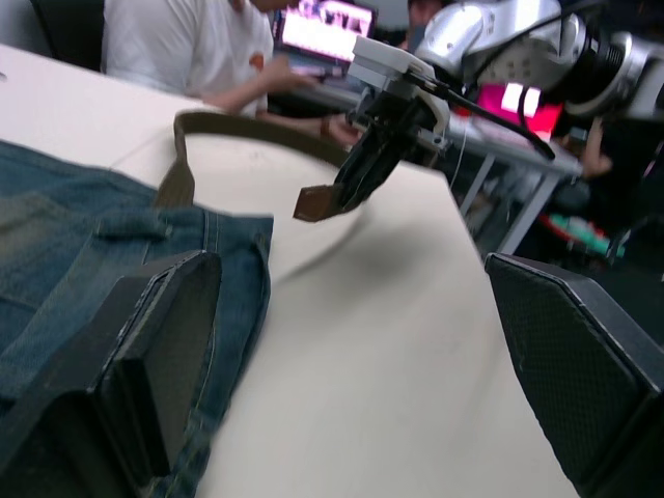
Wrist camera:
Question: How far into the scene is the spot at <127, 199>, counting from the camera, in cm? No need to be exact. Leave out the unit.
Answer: 35

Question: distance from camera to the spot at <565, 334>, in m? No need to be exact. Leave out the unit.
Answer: 0.07

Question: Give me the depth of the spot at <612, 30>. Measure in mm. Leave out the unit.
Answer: 329

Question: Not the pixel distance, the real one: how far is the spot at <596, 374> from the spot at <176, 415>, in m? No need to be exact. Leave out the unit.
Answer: 0.07

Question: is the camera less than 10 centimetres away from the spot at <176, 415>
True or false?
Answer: True.

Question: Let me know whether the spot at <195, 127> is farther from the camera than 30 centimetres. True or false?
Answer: True.

